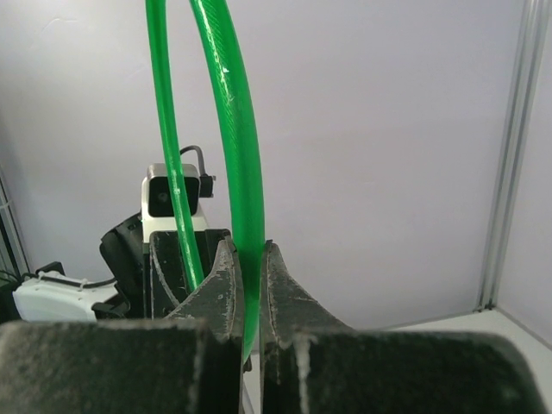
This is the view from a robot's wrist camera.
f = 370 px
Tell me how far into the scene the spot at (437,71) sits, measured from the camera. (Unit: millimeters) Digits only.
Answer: 736
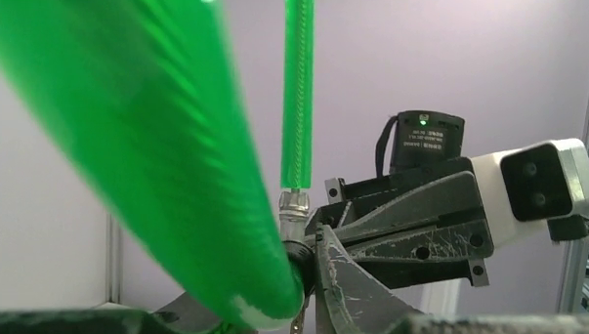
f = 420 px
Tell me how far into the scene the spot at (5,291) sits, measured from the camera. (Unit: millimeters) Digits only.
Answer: 797
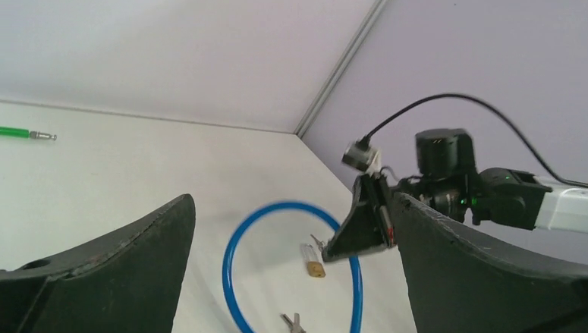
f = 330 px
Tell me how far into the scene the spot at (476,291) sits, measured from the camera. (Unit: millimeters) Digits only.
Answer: 79
